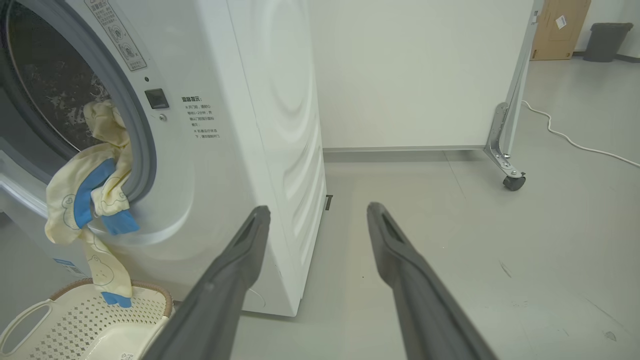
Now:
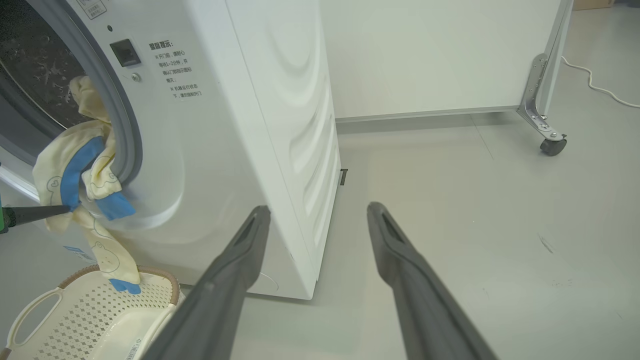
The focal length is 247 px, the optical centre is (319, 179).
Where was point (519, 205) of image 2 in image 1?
[483, 234]
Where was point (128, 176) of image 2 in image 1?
[137, 196]
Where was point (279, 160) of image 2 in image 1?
[274, 188]
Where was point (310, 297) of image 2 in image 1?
[294, 314]
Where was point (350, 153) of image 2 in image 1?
[336, 181]
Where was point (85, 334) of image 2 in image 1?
[70, 347]
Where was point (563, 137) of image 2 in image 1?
[522, 175]
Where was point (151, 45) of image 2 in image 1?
[183, 98]
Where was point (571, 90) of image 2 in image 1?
[532, 132]
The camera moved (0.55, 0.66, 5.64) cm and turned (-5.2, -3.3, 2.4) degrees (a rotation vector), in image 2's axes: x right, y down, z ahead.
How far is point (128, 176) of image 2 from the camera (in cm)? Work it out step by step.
Match in image 1: (137, 196)
Lens distortion: small
With the camera's turn undone = (137, 196) rotated by (5.2, 3.3, -2.4) degrees = (159, 180)
Shift in x = 159 - 128 = 31 px
Pixels from centre = 159 - 319 = -160 px
Depth = (focal length × move right - pixels from centre × move ahead) / shift = (247 × 0.55 - (-160) × 5.64) / 31 = (135.85 - (-902.4)) / 31 = 1038.25 / 31 = 33.5 cm
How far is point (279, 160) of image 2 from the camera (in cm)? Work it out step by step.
Match in image 1: (274, 188)
Lens distortion: small
With the camera's turn undone = (274, 188) rotated by (5.2, 3.3, -2.4) degrees = (288, 167)
Shift in x = 288 - 279 = 9 px, too small to triangulate
Estimated depth ≈ 30.6 cm
